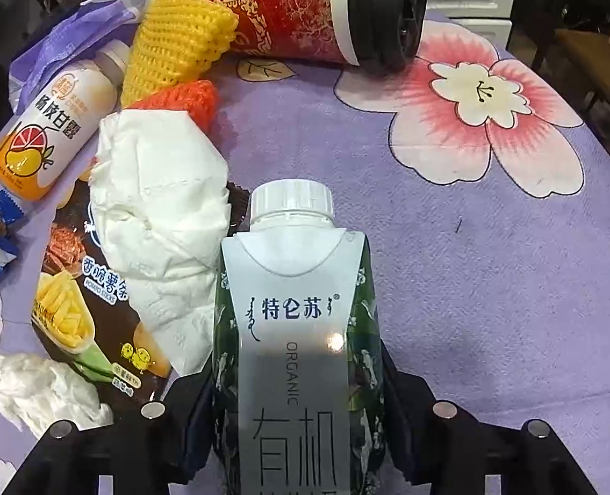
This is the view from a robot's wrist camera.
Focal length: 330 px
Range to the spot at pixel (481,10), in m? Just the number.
0.585

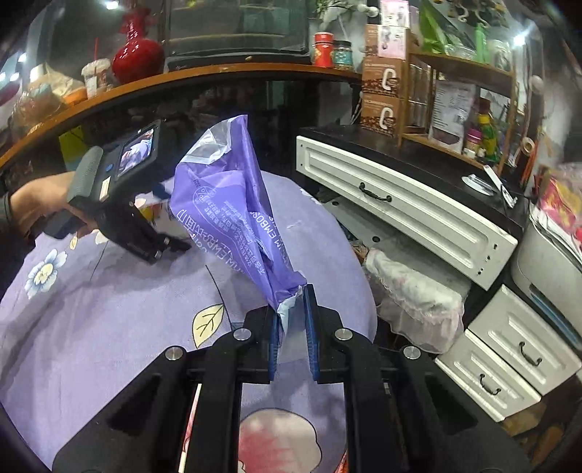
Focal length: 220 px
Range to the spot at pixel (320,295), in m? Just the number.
0.223

